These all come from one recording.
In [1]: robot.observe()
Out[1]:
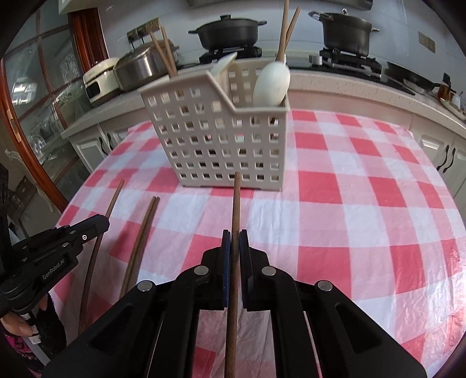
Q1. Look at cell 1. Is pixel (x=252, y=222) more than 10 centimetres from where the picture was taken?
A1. Yes.

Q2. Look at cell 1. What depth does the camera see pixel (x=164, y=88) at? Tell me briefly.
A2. I'd say 14.3 centimetres.

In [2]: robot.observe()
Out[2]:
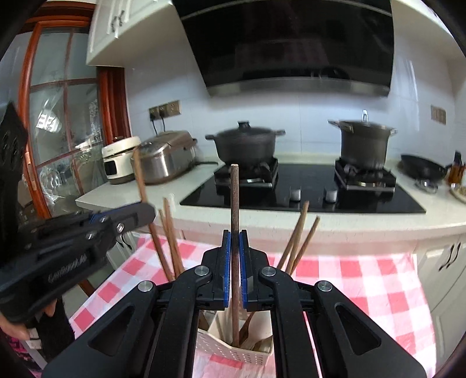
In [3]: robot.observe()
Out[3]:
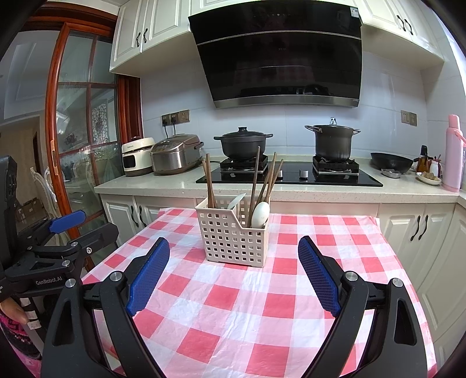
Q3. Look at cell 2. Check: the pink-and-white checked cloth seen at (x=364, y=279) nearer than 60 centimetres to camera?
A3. Yes.

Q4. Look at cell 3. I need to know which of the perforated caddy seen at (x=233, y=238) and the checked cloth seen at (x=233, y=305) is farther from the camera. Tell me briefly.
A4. The perforated caddy is further.

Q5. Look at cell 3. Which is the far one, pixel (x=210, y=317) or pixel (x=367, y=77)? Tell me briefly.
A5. Pixel (x=367, y=77), it's more distant.

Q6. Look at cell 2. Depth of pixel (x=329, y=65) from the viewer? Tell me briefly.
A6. Depth: 53.9 centimetres.

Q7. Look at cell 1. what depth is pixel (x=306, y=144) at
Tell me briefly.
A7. 28.4 centimetres.

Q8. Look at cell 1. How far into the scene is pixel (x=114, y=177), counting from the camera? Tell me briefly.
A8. Approximately 31.2 centimetres.

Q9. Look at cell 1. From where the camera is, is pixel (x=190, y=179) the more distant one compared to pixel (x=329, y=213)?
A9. Yes.

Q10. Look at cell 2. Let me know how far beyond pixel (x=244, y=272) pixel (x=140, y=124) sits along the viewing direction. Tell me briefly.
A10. Pixel (x=140, y=124) is 102.6 centimetres farther back.

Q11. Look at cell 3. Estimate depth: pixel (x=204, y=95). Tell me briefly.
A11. About 113.6 centimetres.

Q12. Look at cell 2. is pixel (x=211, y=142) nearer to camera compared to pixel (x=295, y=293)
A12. No.

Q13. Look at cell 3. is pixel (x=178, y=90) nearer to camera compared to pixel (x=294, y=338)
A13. No.

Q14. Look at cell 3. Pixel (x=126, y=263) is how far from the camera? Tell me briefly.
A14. It's about 40.6 centimetres away.

